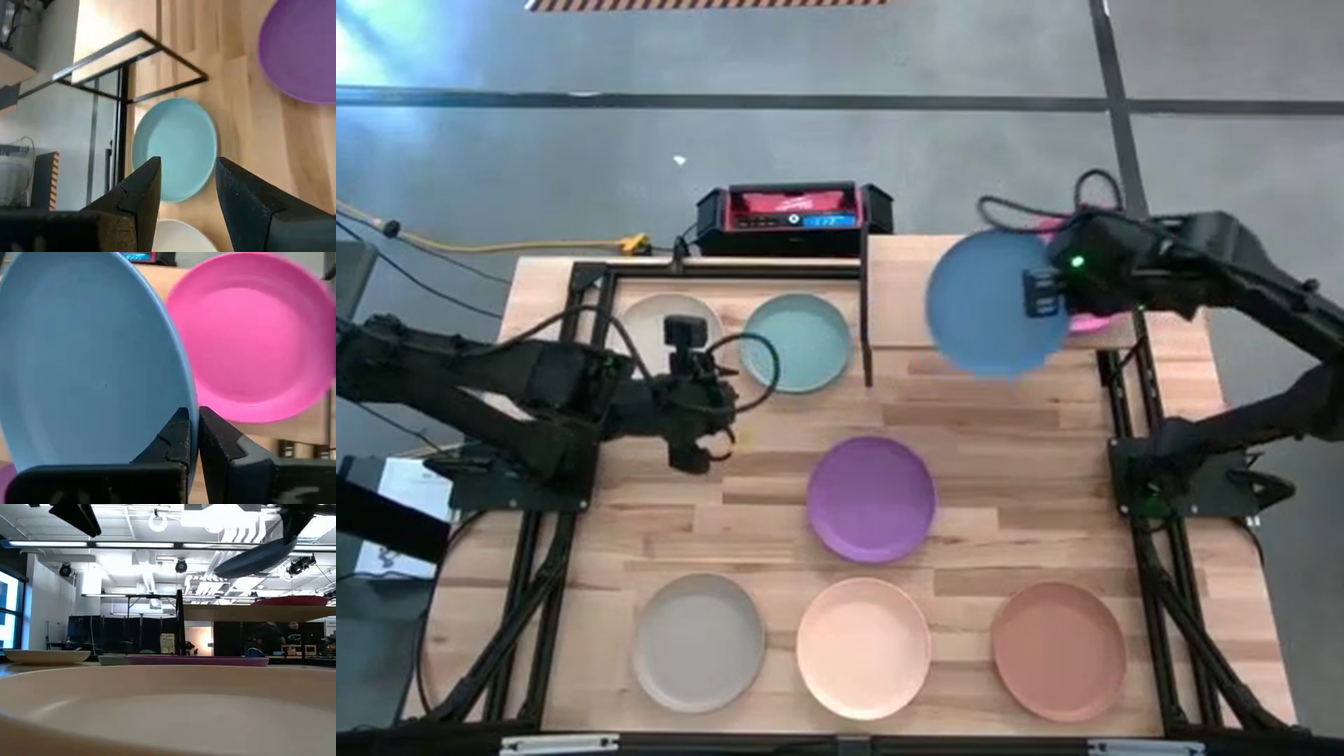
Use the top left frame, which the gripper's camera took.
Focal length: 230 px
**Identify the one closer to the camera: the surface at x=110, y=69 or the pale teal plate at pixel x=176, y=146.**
surface at x=110, y=69

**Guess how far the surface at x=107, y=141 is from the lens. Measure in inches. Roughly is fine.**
75

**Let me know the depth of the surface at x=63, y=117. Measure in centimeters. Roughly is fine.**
245

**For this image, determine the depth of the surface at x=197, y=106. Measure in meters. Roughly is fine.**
0.39

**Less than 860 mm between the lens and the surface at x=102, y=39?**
Yes

